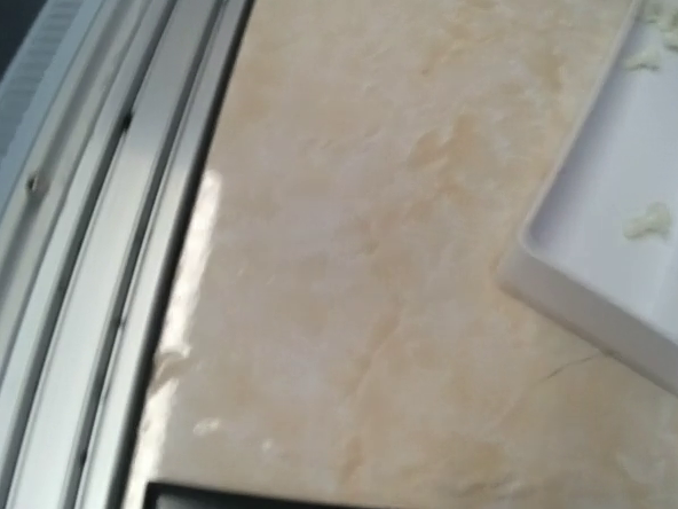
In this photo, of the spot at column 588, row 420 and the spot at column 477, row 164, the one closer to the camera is the spot at column 588, row 420.
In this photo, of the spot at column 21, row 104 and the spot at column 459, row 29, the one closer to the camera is the spot at column 21, row 104.
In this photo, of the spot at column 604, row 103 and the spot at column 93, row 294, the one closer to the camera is the spot at column 93, row 294.
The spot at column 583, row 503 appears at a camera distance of 223 millimetres.
